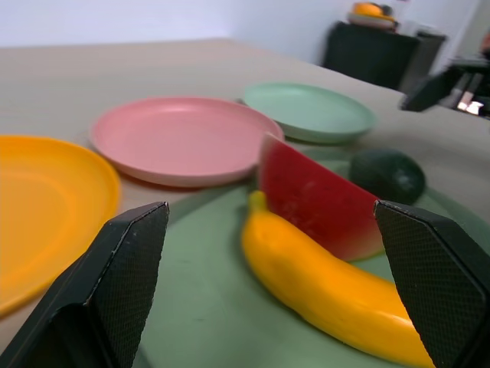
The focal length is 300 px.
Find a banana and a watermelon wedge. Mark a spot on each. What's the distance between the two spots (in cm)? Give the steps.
Banana: pixel (354, 306), depth ≈ 15.3 cm
Watermelon wedge: pixel (300, 184), depth ≈ 21.6 cm
Difference in the image plane ≈ 6.5 cm
Depth difference = 21.6 − 15.3 = 6.3 cm
Total distance = √(difference in the image plane² + depth difference²) = √(6.5² + 6.3²) = 9.1 cm
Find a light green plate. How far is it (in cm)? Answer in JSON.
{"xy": [213, 318], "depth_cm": 16.6}
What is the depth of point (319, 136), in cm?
36.7
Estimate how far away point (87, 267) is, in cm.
6.2
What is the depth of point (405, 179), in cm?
24.2
